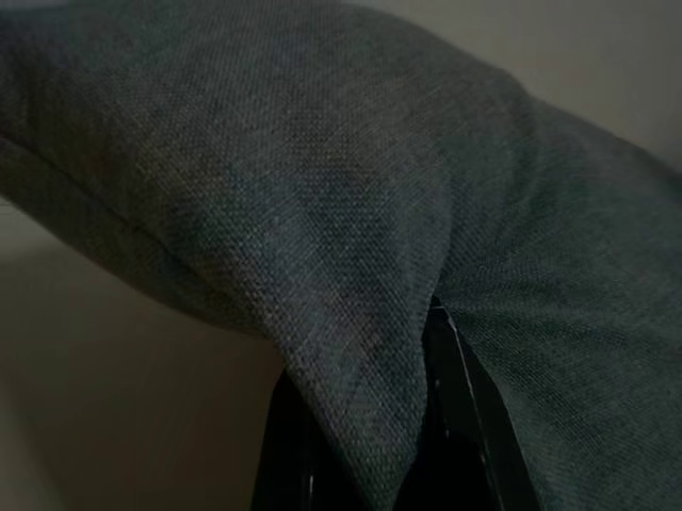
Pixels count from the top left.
Depth of the surface at x=441, y=397 from the viewer in cm? Round it. Leave out the unit.
7
does the surface at x=398, y=87 exceed 4.7 centimetres in distance from the camera
Answer yes or no.
yes
Estimate the camera's range to the surface at x=180, y=225. Report lengths in cm. Round it. Leave out the unit.
7
Tell me the distance between the camera and the surface at x=113, y=145. Report lengths in cm. Round it. Leave out the unit.
8
I need to know which of the surface at x=391, y=385 and the surface at x=86, y=167 is farther from the camera.
surface at x=86, y=167
Is the surface at x=239, y=247 at less than 3 centimetres from the camera? Answer yes or no.
no
